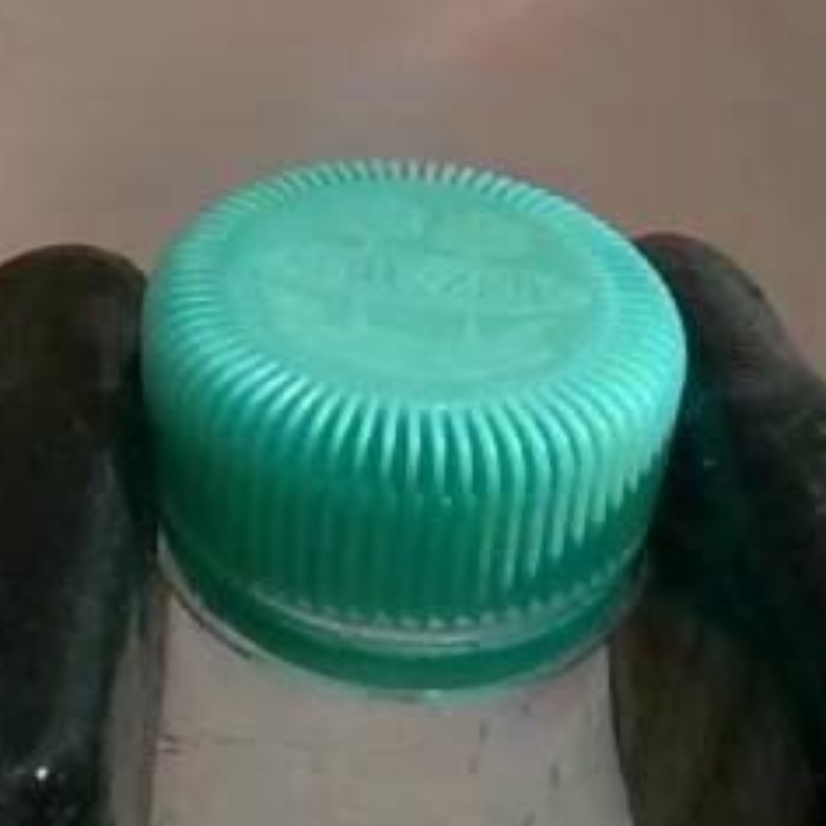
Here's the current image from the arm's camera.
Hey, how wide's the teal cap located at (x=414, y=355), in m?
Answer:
0.03
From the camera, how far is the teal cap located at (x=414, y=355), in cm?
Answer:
7
